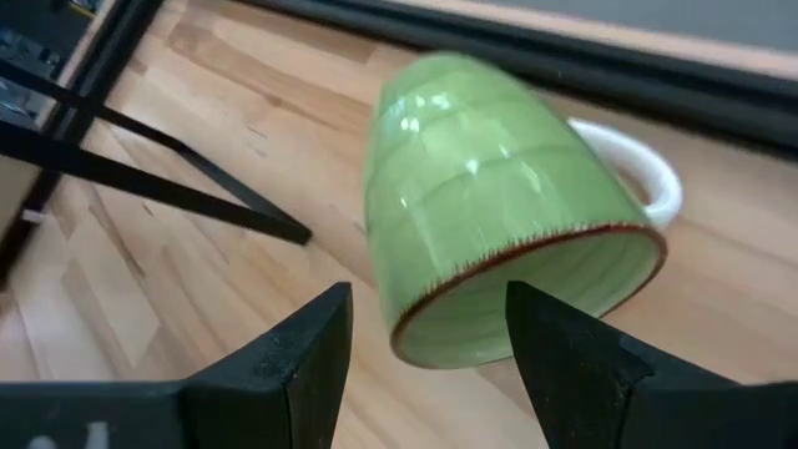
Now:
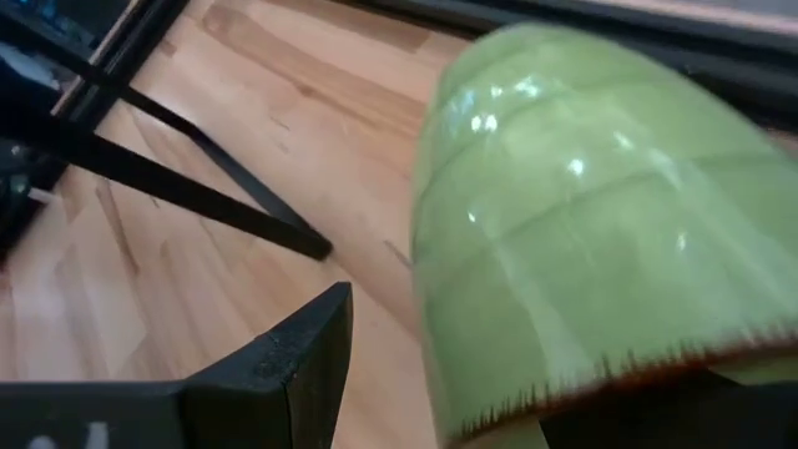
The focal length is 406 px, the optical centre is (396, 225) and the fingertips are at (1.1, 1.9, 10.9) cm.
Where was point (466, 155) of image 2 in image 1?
[398, 150]
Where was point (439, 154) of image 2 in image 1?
[380, 150]
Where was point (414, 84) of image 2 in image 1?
[366, 90]
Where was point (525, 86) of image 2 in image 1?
[440, 101]
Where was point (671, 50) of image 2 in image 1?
[548, 59]
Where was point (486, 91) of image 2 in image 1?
[414, 103]
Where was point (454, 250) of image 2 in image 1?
[390, 217]
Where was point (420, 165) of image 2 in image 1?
[368, 159]
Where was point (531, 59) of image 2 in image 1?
[446, 81]
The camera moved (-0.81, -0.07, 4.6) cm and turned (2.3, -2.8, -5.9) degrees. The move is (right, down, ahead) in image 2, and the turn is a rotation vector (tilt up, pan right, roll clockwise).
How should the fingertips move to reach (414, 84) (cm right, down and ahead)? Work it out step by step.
In image 1: (366, 90)
Lens distortion: small
Without the rotation = (366, 90) rotated by (-2.3, 2.8, 5.9) degrees = (399, 107)
Parallax in y = 107 - 84 = 23 px
Pixels from centre = 107 - 225 = -118 px
Depth = (focal length × move down - pixels from centre × move ahead) / parallax = (406 × (-0.07) - (-118) × 4.6) / 23 = (-28.42 - (-542.8)) / 23 = 514.38 / 23 = 22.4 cm
Right of the camera = (x - centre x) × depth / focal length = (414 - 396) × 22.4 / 406 = 1.0 cm
Down from the camera = (y - centre y) × depth / focal length = (84 - 225) × 22.4 / 406 = -7.8 cm
From the fingertips = (right, down, depth) - fingertips = (1.0, -7.8, 22.4) - (1.1, 1.9, 10.9) = (-0.1, -9.7, 11.5) cm
Between the fingers? no
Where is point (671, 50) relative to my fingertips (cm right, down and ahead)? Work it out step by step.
In image 1: (548, 59)
Lens distortion: small
Without the rotation = (548, 59) rotated by (-2.3, 2.8, 5.9) degrees = (584, 92)
Parallax in x = 584 - 671 = -87 px
Pixels from centre = 584 - 396 = 188 px
Depth = (focal length × move right - pixels from centre × move ahead) / parallax = (406 × (-0.81) - 188 × 4.6) / (-87) = (-328.86 - 864.8) / (-87) = -1193.66 / (-87) = 13.7 cm
Right of the camera ≈ 9.4 cm
Down from the camera ≈ -6.0 cm
From the fingertips = (right, down, depth) - fingertips = (9.4, -6.0, 13.7) - (1.1, 1.9, 10.9) = (8.3, -7.9, 2.8) cm
Between the fingers? no
